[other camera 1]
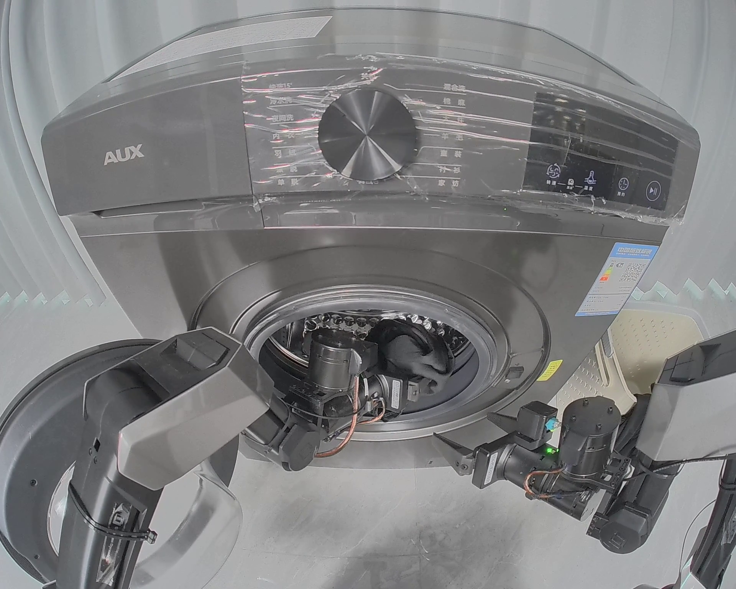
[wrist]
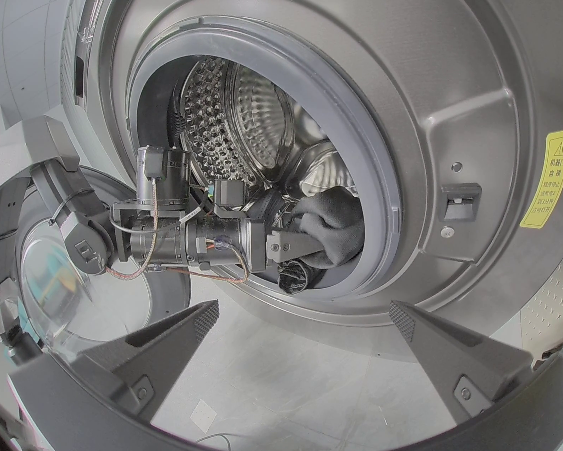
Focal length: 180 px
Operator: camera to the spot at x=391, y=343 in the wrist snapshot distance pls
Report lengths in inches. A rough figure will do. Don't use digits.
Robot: Ten inches.
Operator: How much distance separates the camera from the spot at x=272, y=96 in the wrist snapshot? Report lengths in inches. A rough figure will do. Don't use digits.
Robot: Fourteen inches.
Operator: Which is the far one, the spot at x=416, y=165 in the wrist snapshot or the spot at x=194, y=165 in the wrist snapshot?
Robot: The spot at x=194, y=165 in the wrist snapshot.
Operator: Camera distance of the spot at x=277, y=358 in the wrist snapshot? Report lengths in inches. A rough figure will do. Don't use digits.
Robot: Nineteen inches.
